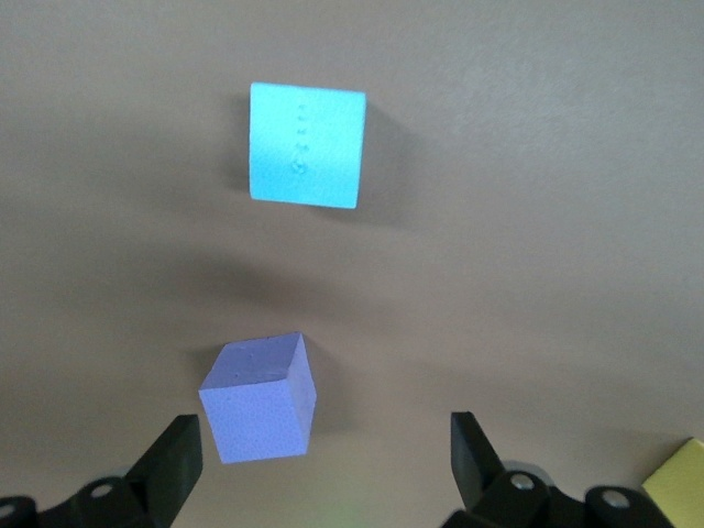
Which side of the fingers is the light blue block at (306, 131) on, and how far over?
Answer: 1.3 cm to the left
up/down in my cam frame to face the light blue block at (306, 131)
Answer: up
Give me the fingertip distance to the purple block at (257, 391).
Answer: 11.1 cm
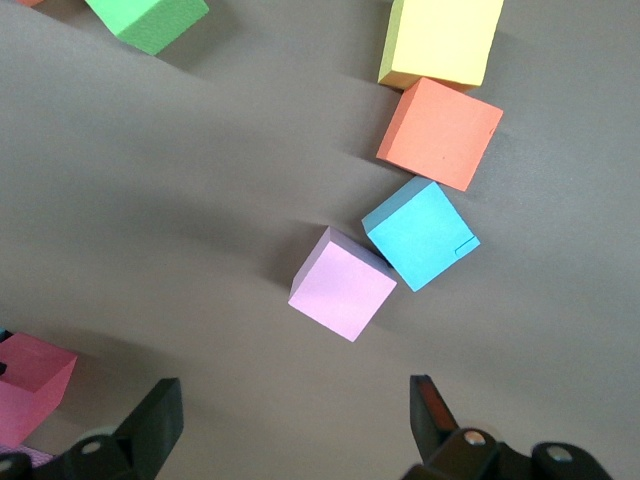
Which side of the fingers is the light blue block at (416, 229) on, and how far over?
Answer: 8.1 cm to the right
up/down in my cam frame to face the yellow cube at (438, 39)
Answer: up
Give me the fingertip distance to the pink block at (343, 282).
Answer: 13.1 cm
